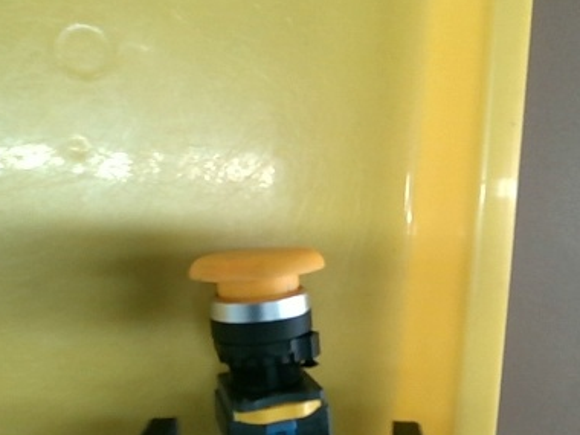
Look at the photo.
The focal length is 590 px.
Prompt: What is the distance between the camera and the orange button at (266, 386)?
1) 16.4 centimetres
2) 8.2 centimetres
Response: 1

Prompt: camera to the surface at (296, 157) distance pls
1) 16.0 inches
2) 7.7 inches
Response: 2

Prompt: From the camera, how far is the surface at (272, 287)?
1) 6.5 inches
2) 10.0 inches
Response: 1

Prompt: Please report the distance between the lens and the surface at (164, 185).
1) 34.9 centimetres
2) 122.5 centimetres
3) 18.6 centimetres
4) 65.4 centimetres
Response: 3

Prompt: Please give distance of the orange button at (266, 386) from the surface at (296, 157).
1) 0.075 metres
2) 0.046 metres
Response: 1

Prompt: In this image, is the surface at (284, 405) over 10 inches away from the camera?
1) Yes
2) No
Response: 2

